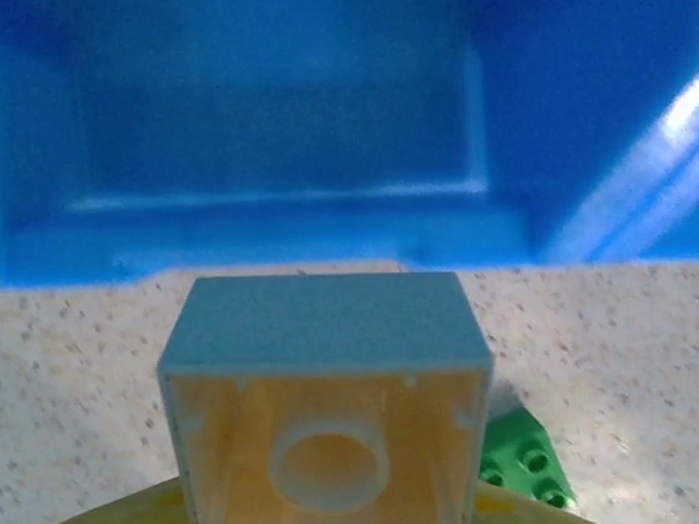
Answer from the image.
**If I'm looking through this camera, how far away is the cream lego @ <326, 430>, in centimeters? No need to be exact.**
~6 cm

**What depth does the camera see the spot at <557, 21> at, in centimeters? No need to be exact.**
~13 cm

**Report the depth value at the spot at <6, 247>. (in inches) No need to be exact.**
~5 in

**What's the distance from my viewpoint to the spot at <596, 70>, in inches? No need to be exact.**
~4 in

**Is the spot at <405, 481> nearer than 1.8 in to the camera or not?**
no

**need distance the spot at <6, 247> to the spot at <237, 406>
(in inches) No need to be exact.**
~4 in

